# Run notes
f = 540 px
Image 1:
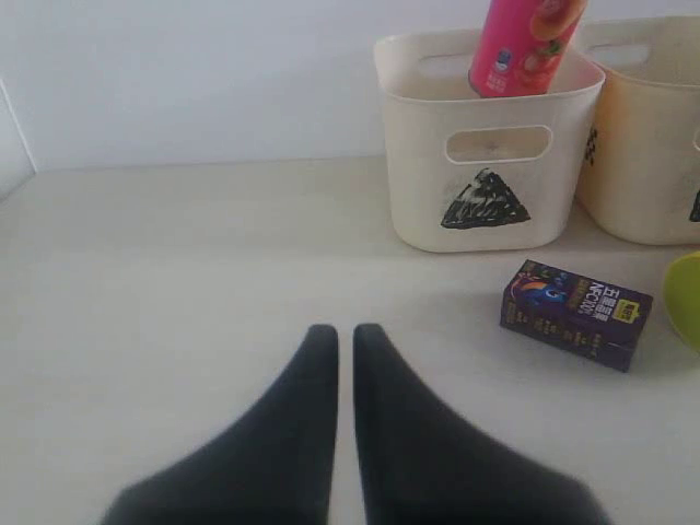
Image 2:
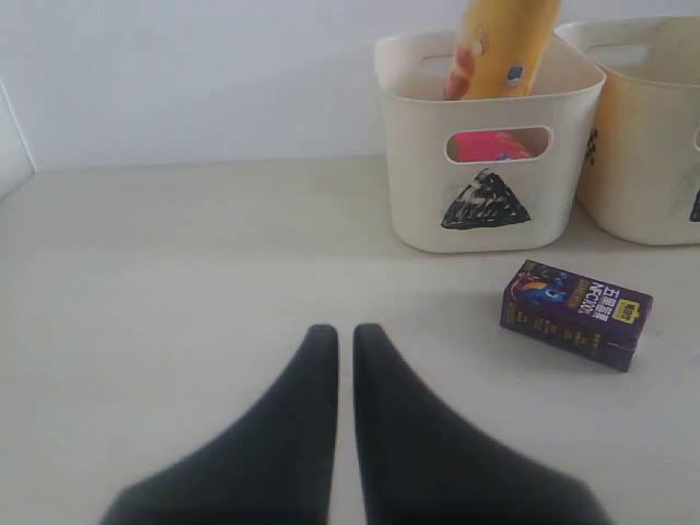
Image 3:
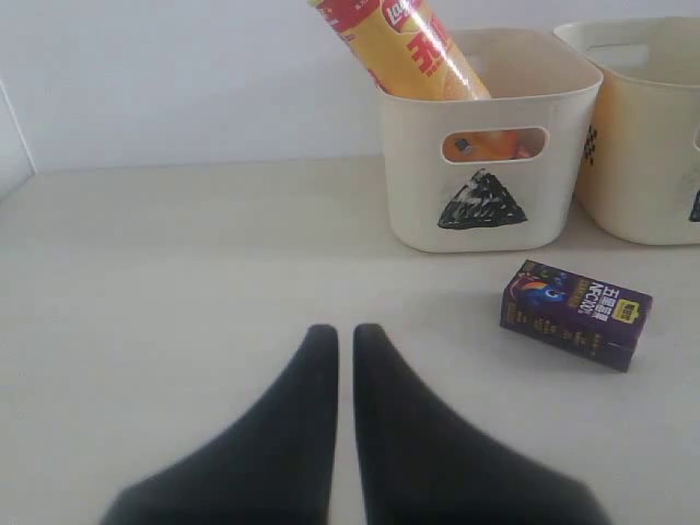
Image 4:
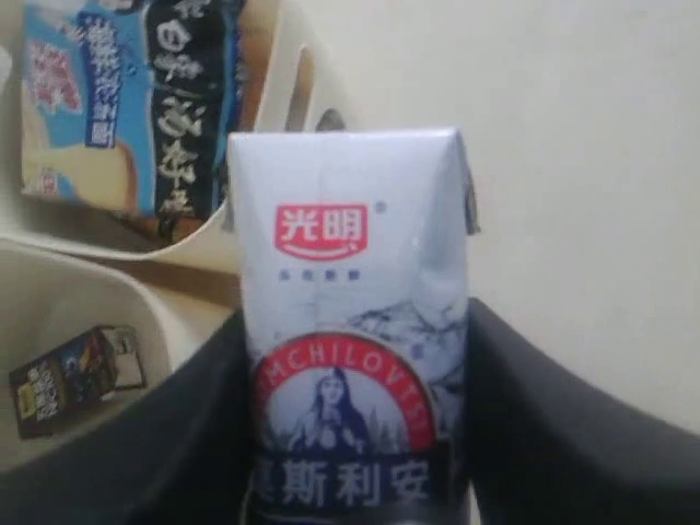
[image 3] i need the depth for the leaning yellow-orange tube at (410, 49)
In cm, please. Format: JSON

{"estimate_cm": 42.1}

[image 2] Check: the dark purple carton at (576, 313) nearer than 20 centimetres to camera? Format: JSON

{"estimate": false}

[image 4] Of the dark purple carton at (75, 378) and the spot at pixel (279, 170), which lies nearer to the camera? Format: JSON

{"estimate": "spot at pixel (279, 170)"}

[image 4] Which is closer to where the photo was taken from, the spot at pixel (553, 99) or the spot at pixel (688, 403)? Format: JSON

{"estimate": "spot at pixel (688, 403)"}

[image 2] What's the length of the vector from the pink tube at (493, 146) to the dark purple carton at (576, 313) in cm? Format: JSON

{"estimate_cm": 16.3}

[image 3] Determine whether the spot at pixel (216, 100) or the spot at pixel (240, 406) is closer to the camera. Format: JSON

{"estimate": "spot at pixel (240, 406)"}

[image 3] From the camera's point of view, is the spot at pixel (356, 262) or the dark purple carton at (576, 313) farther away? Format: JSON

{"estimate": "spot at pixel (356, 262)"}

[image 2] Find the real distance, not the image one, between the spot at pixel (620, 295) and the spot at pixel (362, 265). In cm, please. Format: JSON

{"estimate_cm": 20.8}

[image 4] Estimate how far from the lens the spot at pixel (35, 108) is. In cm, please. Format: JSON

{"estimate_cm": 34.4}

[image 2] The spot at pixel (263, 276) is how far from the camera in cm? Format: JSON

{"estimate_cm": 48.6}

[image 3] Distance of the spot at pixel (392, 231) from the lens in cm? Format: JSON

{"estimate_cm": 53.3}

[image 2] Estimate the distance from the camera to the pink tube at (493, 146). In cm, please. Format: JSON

{"estimate_cm": 45.7}

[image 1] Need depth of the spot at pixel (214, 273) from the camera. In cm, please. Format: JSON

{"estimate_cm": 49.4}

